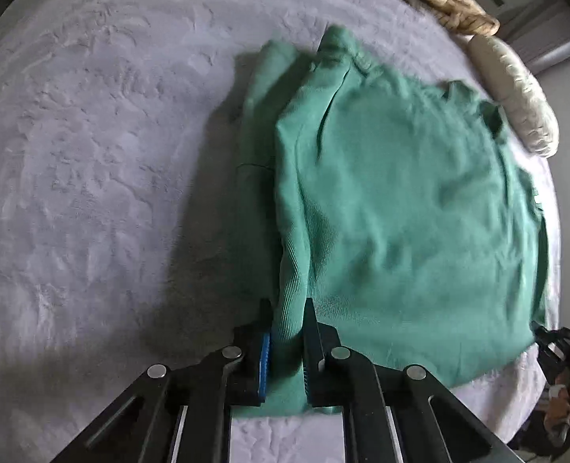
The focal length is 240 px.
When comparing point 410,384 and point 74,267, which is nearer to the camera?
point 410,384

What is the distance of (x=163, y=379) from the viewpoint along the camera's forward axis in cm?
6.0

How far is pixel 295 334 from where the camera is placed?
0.099 meters

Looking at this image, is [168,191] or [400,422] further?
[168,191]

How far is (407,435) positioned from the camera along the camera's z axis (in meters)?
0.043

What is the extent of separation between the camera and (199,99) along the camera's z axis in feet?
0.583

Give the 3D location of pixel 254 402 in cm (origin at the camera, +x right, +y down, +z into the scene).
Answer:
(-0.9, 5.2, 6.1)

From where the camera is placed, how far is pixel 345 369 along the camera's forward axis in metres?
0.066

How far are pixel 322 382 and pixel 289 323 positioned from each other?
0.119 ft

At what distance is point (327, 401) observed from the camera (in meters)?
0.061

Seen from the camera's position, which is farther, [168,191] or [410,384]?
[168,191]

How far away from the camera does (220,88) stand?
0.599ft

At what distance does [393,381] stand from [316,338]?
0.110 ft

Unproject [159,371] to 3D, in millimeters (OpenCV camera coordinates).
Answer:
(-41, 46, 63)

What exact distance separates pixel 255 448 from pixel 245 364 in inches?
6.74

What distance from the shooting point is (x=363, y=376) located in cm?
6.1

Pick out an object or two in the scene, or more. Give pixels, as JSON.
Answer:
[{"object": "green shirt", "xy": [404, 218]}]

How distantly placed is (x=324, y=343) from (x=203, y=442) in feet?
0.188
